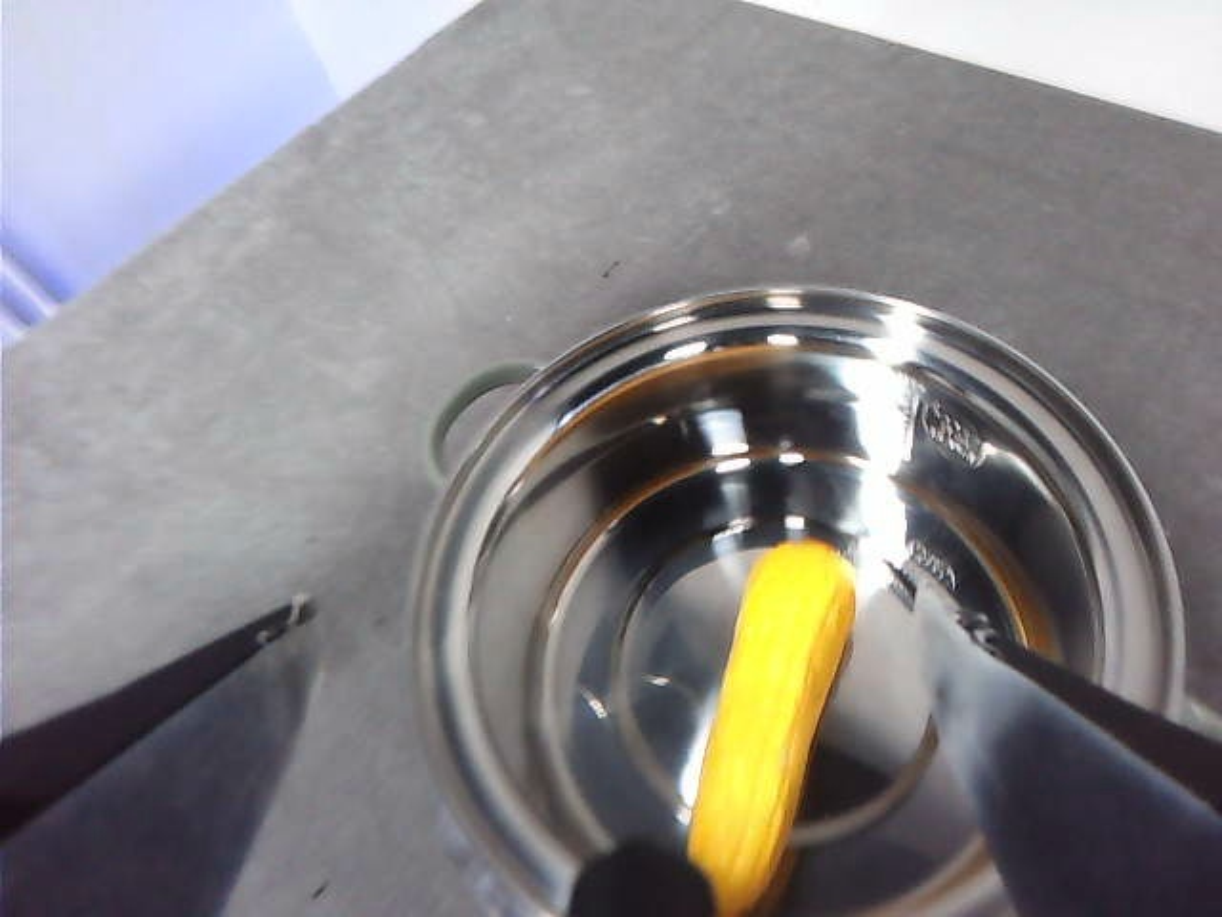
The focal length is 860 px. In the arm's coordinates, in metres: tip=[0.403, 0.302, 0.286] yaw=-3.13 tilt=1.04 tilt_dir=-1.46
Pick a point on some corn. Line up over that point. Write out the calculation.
Corn: pixel (795, 612)
Spot straight below the gripper: (708, 875)
Gap right in the picture: about 0.037 m
Gap up in the picture: about 0.083 m
Picture right, in the arm's axes = (cos(yaw), sin(yaw)) = (cos(-3.13), sin(-3.13)) = (-1.000, -0.012)
Picture up, in the arm's axes = (-sin(yaw), cos(yaw)) = (0.012, -1.000)
Move = gap right * picture right + gap up * picture up = 0.037 * (-1.000, -0.012) + 0.083 * (0.012, -1.000) = (-0.036, -0.083) m
New position = tip + move = (0.403, 0.302) + (-0.036, -0.083) = (0.367, 0.219) m
Distance to move = sqrt((-0.036)^2 + (-0.083)^2) = 0.090 m
Lined up before the move (within 0.02 m)? 0.090 >= 0.02, so no
